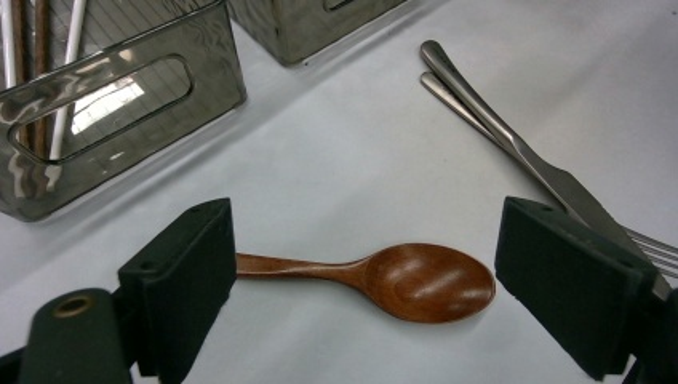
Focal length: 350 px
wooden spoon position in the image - x=400, y=279
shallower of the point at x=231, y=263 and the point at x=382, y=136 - the point at x=231, y=263
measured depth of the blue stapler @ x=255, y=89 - not in view
